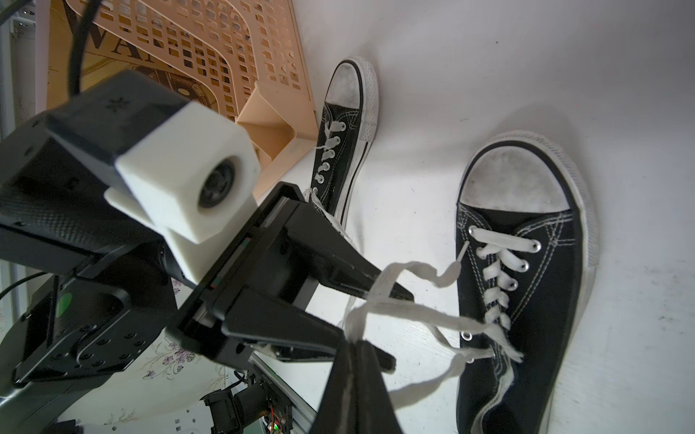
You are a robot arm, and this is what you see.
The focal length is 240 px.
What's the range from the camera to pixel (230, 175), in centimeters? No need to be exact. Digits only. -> 9
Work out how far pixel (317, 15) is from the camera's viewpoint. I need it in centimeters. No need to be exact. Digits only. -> 38
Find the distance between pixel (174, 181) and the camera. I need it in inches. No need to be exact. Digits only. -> 3
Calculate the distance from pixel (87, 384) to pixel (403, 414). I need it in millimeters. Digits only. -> 307
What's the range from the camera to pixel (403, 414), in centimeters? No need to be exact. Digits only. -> 29
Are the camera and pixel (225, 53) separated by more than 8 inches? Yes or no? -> Yes
